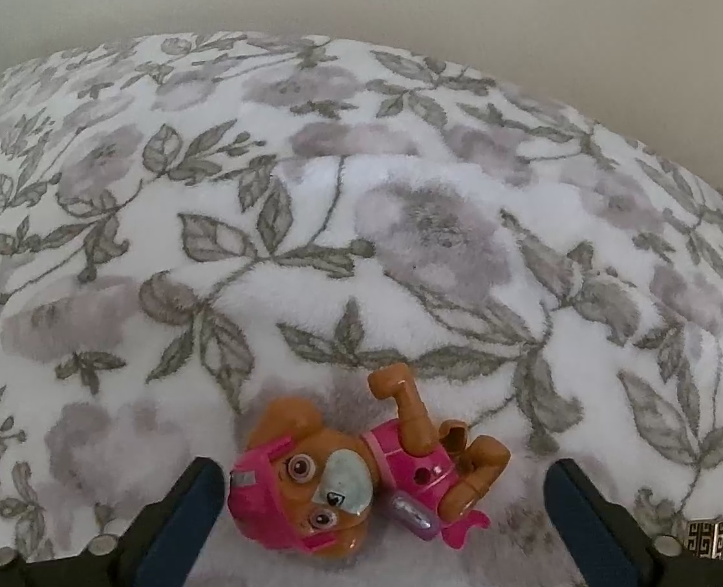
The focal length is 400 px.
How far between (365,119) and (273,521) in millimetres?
209

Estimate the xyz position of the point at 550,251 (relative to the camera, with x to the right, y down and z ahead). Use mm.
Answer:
(87, -22, 169)

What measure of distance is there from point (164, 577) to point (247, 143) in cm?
20.2

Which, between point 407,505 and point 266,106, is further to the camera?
point 266,106

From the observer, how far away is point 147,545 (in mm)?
61

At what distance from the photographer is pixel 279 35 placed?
0.954 feet

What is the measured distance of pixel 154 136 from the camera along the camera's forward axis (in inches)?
8.24

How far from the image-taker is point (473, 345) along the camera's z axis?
145 mm

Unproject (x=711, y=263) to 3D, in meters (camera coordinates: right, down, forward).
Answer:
(0.228, -0.031, 0.187)

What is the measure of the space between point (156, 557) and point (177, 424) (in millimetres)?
66

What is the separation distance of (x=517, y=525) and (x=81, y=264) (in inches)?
8.53

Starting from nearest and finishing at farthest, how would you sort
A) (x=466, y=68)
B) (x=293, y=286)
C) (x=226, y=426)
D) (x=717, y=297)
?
1. (x=226, y=426)
2. (x=293, y=286)
3. (x=717, y=297)
4. (x=466, y=68)

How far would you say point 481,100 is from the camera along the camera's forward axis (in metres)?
0.24

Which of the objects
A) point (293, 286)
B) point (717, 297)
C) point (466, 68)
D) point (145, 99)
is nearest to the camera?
point (293, 286)

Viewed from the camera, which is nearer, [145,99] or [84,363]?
[84,363]

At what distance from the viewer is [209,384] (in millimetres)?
131

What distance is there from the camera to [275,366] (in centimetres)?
13.6

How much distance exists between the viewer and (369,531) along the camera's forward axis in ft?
0.36

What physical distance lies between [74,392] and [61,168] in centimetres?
16.7

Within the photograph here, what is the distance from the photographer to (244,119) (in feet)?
0.71

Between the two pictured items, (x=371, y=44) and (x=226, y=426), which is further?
(x=371, y=44)

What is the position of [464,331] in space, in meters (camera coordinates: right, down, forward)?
(0.039, 0.014, 0.148)

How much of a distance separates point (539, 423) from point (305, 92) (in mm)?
229
